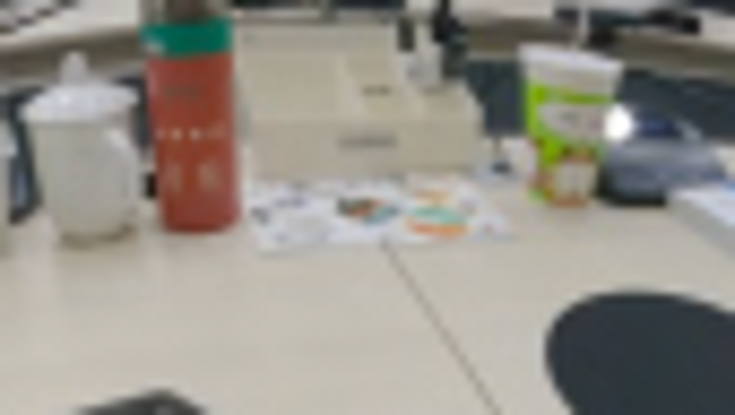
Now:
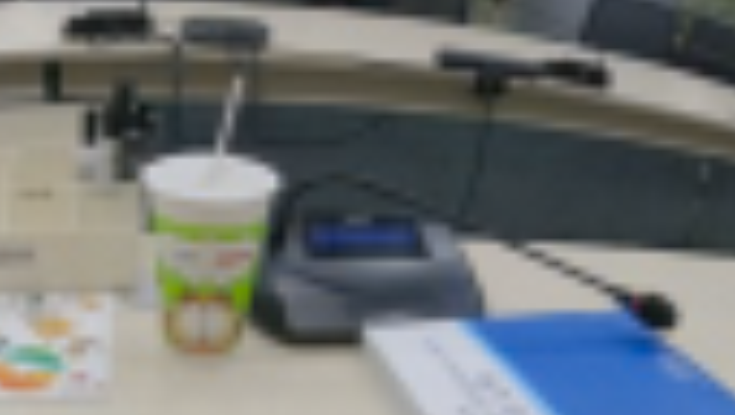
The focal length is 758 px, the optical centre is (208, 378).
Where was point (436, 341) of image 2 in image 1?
[722, 197]
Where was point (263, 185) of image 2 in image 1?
[611, 65]
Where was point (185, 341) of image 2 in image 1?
[558, 196]
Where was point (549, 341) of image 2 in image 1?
out of view
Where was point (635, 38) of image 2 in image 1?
out of view
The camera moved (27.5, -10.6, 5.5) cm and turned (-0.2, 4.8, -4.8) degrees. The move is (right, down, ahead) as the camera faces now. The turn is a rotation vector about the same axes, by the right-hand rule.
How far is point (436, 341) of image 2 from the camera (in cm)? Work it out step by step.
Match in image 1: (722, 197)
Lens distortion: too large to triangulate
Estimated depth: about 55.7 cm
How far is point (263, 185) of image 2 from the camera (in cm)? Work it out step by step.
Match in image 1: (611, 65)
Lens distortion: too large to triangulate
Estimated depth: about 49.8 cm
